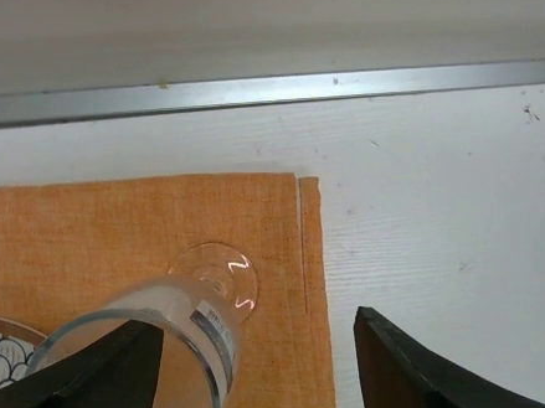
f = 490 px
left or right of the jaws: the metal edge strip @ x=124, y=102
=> Looks like left.
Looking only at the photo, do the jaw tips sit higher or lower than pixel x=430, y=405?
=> In the photo, the jaw tips appear higher than pixel x=430, y=405.
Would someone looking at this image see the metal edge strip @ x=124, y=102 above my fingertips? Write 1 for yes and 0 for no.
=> 1.
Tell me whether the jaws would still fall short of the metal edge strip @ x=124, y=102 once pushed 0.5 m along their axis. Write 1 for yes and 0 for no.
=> 0
